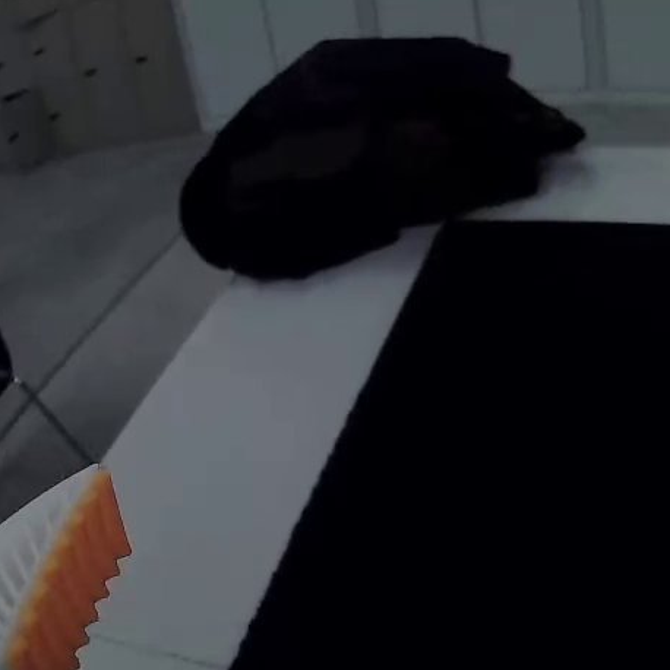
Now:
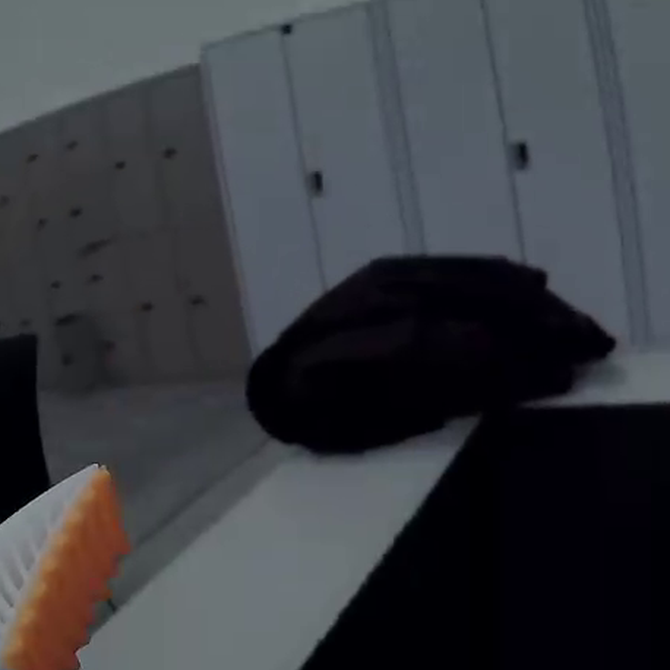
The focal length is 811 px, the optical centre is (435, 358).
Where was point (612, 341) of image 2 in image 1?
[581, 133]
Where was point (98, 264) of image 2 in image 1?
[41, 39]
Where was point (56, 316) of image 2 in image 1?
[1, 95]
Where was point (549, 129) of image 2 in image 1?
out of view
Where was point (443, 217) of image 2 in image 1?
out of view
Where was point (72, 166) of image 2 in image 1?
out of view
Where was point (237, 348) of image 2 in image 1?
[182, 105]
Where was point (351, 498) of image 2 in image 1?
[300, 340]
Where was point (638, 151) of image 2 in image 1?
out of view
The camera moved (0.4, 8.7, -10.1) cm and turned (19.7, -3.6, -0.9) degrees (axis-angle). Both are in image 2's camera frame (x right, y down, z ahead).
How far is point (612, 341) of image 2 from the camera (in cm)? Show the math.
Same point in image 1: (581, 133)
Lens distortion: too large to triangulate
Estimated depth ≈ 109.4 cm
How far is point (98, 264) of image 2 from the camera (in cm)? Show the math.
Same point in image 1: (41, 39)
Lens distortion: too large to triangulate
Estimated depth ≈ 426.3 cm
